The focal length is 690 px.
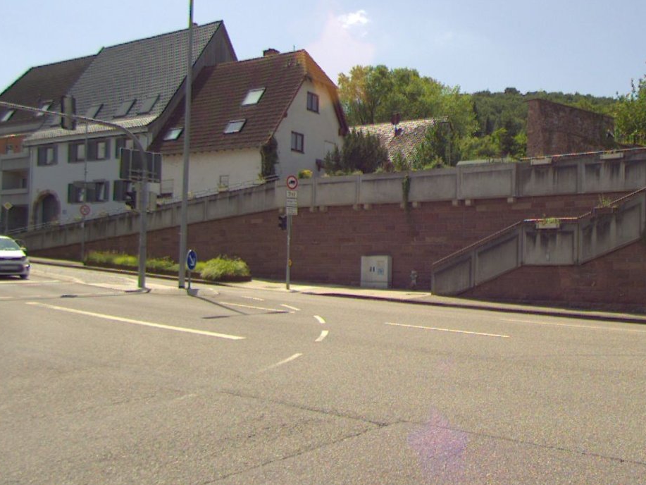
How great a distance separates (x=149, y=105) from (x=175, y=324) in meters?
38.4

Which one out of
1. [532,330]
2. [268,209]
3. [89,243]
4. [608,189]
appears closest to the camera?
[532,330]

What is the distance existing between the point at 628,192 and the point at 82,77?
48.1 meters

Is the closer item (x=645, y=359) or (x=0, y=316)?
(x=645, y=359)

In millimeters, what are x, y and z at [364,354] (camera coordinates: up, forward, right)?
(-1473, 9447, 582)

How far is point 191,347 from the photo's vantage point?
1023 centimetres

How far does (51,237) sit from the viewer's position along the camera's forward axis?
4622 cm

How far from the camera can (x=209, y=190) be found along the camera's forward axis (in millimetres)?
37036

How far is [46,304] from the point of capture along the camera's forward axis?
640 inches

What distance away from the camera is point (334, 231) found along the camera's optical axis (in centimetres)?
3176

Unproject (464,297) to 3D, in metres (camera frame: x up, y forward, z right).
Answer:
(-1.74, 22.12, 4.60)

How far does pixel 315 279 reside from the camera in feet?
101

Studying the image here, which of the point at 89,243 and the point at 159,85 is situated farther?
the point at 159,85

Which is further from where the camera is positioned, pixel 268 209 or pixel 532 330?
pixel 268 209

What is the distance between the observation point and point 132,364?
344 inches

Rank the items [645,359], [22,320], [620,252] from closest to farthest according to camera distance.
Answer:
1. [645,359]
2. [22,320]
3. [620,252]

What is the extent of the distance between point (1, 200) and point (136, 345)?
43.9 metres

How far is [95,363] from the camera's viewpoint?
8725mm

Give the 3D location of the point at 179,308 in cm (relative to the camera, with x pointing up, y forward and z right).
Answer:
(-140, 1585, -310)

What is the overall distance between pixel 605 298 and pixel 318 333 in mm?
12479

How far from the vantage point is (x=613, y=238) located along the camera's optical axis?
2034cm

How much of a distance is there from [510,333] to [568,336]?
101 cm

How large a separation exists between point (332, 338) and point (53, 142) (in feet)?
156
